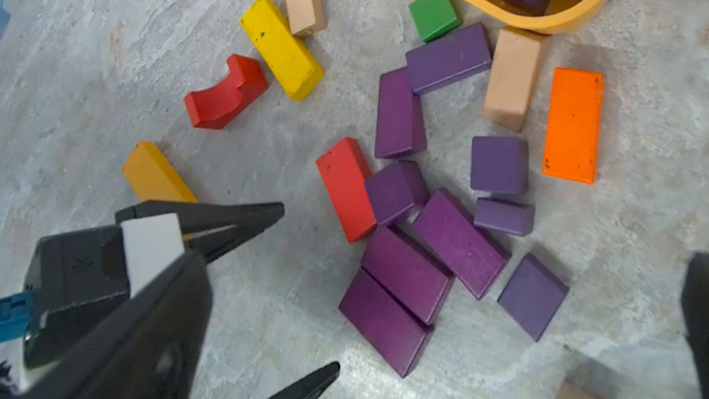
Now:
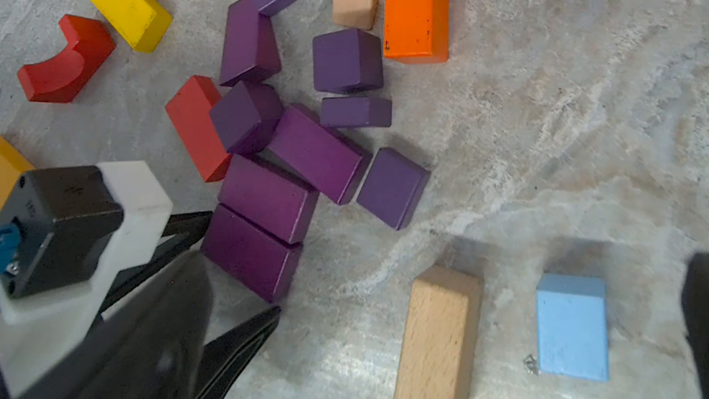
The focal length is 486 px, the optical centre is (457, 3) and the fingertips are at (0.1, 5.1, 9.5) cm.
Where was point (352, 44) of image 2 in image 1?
[513, 153]
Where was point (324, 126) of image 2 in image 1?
[475, 224]
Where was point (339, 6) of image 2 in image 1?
[491, 103]
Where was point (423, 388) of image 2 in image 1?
out of view
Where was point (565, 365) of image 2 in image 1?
out of view
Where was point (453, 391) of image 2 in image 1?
out of view
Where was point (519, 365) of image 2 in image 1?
out of view
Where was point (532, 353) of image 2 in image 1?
out of view
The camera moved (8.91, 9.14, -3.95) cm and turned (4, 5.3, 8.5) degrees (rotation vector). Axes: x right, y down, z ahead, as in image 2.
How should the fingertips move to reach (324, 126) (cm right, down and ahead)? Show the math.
Same point in image 1: (475, 224)
Lens distortion: small
Corrected for the turn = (475, 224) rotated by (-4, -5.3, -8.5) degrees = (466, 264)
Disparity in x = 466 − 324 = 142 px
Pixels from centre = 466 − 457 = 9 px
Depth = (focal length × move right − pixels from centre × move ahead) / disparity = (486 × 8.91 − 9 × (-3.95)) / 142 = (4330.26 − (-35.55)) / 142 = 4365.81 / 142 = 30.7 cm
Right of the camera ≈ -8.4 cm
Down from the camera ≈ 7.3 cm
Offset = (right, down, depth) − fingertips = (-8.4, 7.3, 30.7) − (0.1, 5.1, 9.5) = (-8.5, 2.2, 21.2) cm
Between the fingers? no
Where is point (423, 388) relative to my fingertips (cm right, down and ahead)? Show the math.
Same point in image 1: out of view, so can't triangulate
Depth ≈ 23.6 cm
Right of the camera ≈ -1.6 cm
Down from the camera ≈ 17.5 cm
Offset = (right, down, depth) − fingertips = (-1.6, 17.5, 23.6) − (0.1, 5.1, 9.5) = (-1.7, 12.4, 14.1) cm
Between the fingers? no
